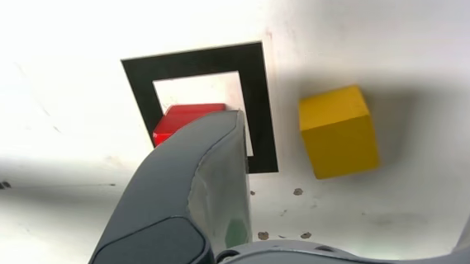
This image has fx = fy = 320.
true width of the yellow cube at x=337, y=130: 3.9 centimetres
